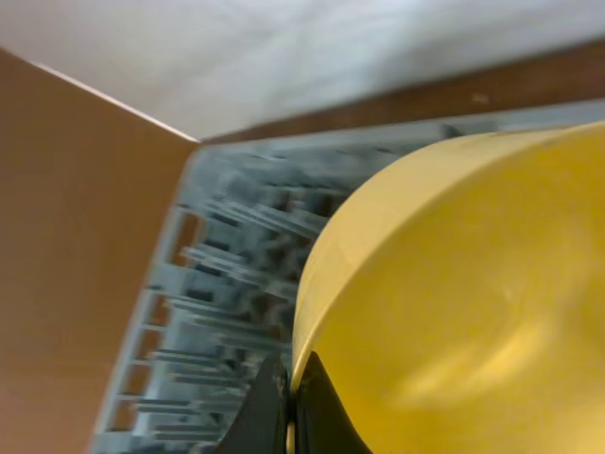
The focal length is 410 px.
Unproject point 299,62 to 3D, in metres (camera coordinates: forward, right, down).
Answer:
(0.407, -0.003, -0.164)

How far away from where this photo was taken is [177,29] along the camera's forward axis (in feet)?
1.373

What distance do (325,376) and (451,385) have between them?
0.302 ft

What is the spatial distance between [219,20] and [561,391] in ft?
1.260

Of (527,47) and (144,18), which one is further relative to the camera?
(144,18)

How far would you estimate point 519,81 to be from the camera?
29.9 cm

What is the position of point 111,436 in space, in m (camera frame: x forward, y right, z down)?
(0.436, -0.207, 0.227)

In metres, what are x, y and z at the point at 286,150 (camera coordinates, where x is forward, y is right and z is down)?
(0.341, -0.013, -0.063)

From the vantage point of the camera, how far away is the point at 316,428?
0.199 ft

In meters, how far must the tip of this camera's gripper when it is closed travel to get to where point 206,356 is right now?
0.427

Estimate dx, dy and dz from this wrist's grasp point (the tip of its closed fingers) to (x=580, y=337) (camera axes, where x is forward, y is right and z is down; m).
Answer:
(0.045, 0.098, 0.004)

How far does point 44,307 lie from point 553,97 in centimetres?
68.4

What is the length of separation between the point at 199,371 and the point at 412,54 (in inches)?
16.00

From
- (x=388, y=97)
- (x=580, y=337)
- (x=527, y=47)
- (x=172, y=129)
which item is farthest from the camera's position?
(x=172, y=129)

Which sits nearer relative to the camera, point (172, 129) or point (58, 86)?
point (58, 86)

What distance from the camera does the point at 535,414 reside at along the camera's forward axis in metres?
0.142

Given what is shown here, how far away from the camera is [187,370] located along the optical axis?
478 mm

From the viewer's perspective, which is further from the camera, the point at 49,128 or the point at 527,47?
the point at 49,128

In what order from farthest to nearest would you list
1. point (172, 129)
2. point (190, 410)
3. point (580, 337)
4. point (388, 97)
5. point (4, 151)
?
1. point (172, 129)
2. point (4, 151)
3. point (190, 410)
4. point (388, 97)
5. point (580, 337)

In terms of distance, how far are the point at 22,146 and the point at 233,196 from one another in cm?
35.2

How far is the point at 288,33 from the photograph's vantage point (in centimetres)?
36.7

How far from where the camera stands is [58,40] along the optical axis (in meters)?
0.529

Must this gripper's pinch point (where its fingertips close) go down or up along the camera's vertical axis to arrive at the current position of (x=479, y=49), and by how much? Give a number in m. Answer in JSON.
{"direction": "up", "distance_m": 0.169}

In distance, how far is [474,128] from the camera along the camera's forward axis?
0.213 m

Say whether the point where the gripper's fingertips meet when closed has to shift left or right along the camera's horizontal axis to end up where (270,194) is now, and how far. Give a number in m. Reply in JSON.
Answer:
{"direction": "left", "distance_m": 0.034}

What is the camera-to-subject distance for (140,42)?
469 mm

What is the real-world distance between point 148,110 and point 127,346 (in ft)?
1.333
